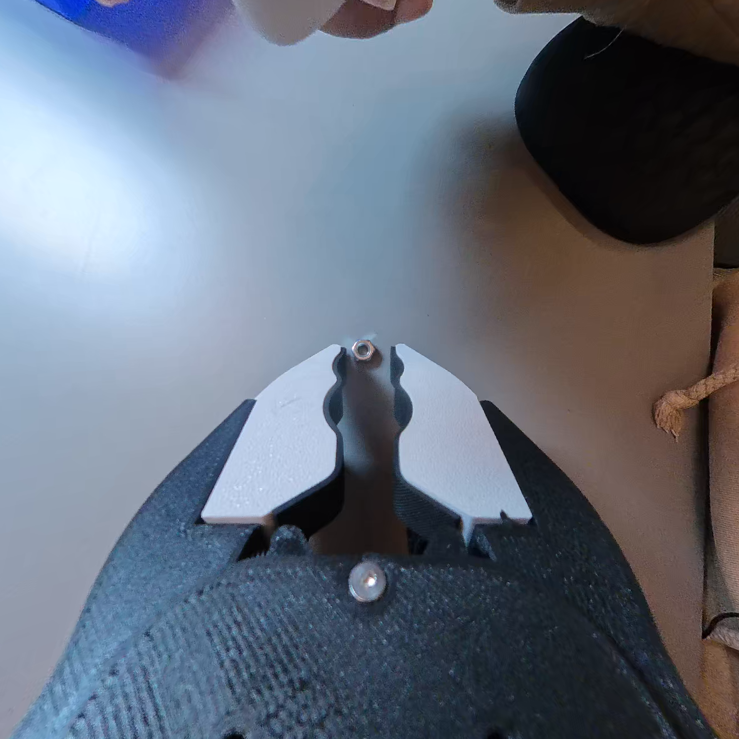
Q1. How far away from the viewer does the spot at pixel (178, 399) sit? Measure in cm. Spell it out.
A1. fourteen centimetres

Q2. Is the spot at pixel (514, 155) set back farther from the camera than the grey table at (200, 280)? True or false?
A2. true

Q3. What's the 3D distance the spot at pixel (514, 155) to the grey table at (200, 280)? Measure in cm. Spell it out.
A3. eighteen centimetres

Q4. I'd like the distance from the camera to the nut at (363, 350). Measure in cm. Spell it out.
A4. fifteen centimetres

Q5. At what distance from the camera does the spot at pixel (102, 385) appear? Measure in cm. Spell it out.
A5. fourteen centimetres

Q6. Where along the depth axis is the spot at pixel (734, 574), counting from the camera? Measure in cm. Spell it out.
A6. thirteen centimetres

Q7. Camera-to-spot at pixel (190, 316) range? Measure in cm. Spell it out.
A7. fourteen centimetres

